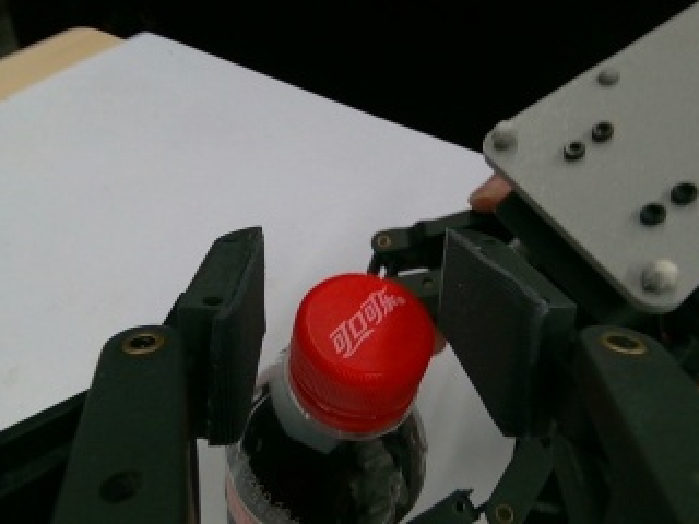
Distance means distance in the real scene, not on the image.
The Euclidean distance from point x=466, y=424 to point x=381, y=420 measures 21.0 cm.
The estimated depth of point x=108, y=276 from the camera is 31.4 cm.
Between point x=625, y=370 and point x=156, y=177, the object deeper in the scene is point x=156, y=177.
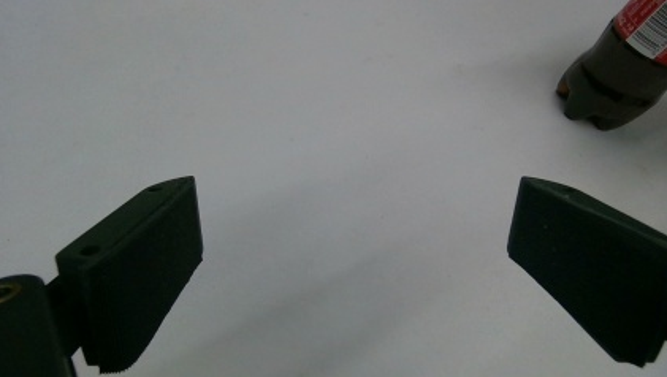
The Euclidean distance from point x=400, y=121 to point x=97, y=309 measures 22.2 cm.
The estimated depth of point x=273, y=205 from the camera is 20.5 cm.
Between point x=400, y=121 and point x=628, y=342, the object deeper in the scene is point x=400, y=121.
